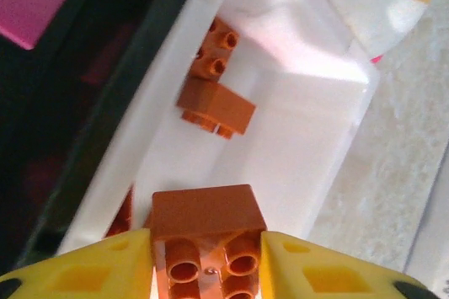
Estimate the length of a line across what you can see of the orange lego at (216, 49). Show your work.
Real span ≈ 3.1 cm
Edges: (203, 77), (228, 26)
Span in pixels = √((228 - 203)² + (77 - 26)²) = 57 px
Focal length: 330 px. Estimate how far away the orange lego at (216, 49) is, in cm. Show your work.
Distance from the camera = focal length × real span / span in pixels = 330 × 3.1 / 57 = 17.9 cm
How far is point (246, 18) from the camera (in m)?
0.168
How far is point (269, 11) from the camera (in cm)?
15.1
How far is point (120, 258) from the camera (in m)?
0.073
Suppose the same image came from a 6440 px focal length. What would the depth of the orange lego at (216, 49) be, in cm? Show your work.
Distance from the camera = focal length × real span / span in pixels = 6440 × 3.1 / 57 = 350.2 cm
